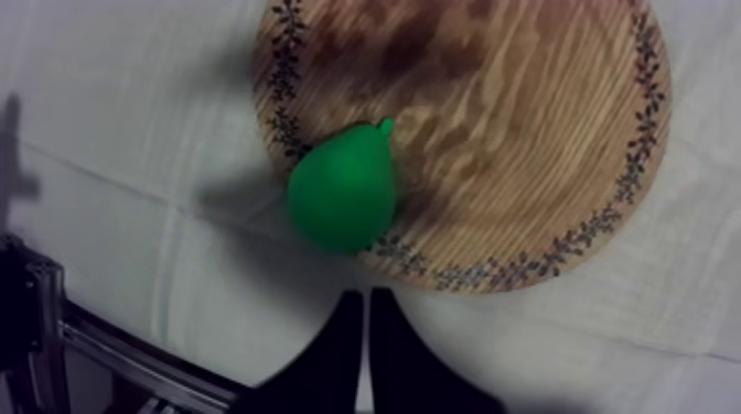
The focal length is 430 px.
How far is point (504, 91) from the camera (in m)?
0.281
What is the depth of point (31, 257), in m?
0.304
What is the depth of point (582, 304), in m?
0.304
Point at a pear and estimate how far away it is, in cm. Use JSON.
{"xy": [342, 205], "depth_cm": 23.8}
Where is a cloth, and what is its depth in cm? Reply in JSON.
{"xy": [132, 99], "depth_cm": 29.0}
